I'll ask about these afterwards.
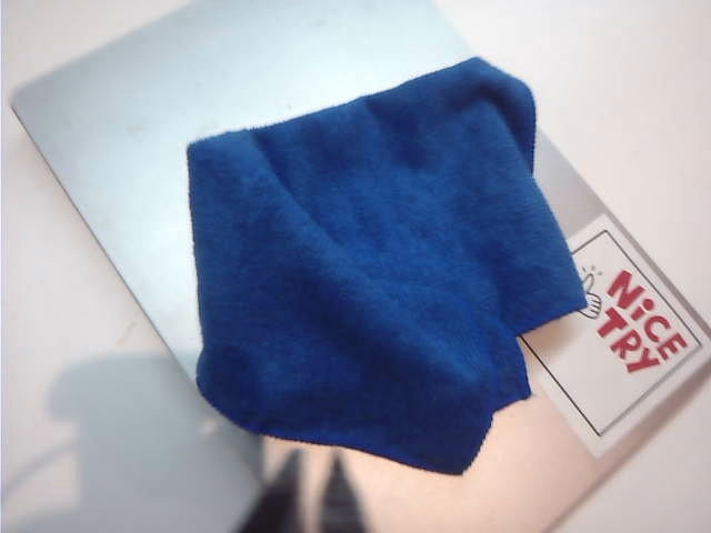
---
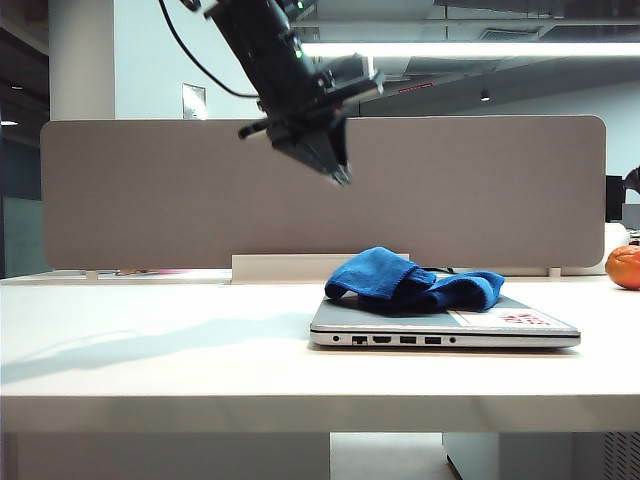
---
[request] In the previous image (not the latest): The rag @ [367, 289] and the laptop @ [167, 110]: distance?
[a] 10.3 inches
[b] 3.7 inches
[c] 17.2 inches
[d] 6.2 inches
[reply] d
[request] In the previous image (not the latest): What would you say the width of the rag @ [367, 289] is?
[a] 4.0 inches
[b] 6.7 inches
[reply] b
